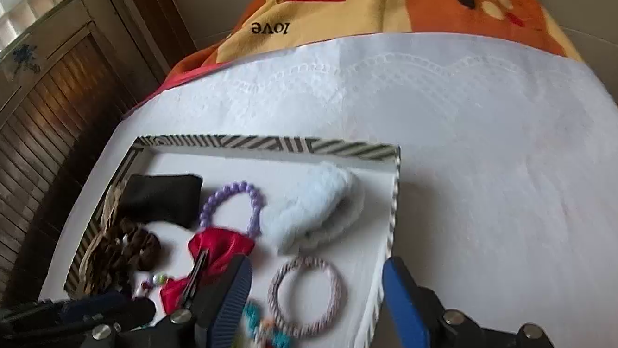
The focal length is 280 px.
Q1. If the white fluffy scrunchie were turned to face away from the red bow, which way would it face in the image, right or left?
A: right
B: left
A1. A

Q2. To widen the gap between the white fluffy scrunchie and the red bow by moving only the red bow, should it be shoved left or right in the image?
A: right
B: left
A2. B

